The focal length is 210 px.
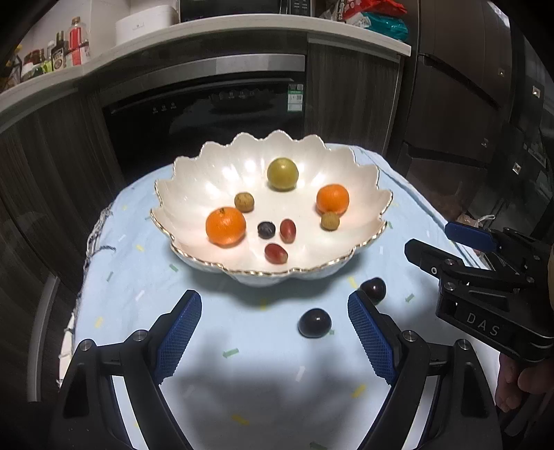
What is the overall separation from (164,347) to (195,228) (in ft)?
0.639

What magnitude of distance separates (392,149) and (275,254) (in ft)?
2.238

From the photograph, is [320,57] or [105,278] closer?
[105,278]

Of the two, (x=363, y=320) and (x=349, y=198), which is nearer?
(x=363, y=320)

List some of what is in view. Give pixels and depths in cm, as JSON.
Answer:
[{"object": "pale blue cloth", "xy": [131, 277], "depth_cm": 20.9}, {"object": "scalloped white bowl", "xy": [187, 180], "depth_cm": 27.3}]

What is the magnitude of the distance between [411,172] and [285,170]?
561mm

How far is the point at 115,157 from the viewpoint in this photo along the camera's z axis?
489 mm

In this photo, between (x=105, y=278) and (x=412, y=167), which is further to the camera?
(x=412, y=167)

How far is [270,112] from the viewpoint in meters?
0.517

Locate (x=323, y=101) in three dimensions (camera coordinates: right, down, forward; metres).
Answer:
(0.140, -0.383, 0.511)

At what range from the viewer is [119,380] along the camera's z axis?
12.4 centimetres

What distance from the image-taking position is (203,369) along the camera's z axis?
0.148 metres

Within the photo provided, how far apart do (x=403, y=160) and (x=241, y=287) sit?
2.259 ft

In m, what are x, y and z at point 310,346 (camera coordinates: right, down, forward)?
(0.032, 0.097, 0.166)

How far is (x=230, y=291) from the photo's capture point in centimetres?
20.6

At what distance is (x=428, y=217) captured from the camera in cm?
27.8

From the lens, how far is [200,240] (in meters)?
0.234

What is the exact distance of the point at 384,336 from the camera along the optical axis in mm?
71
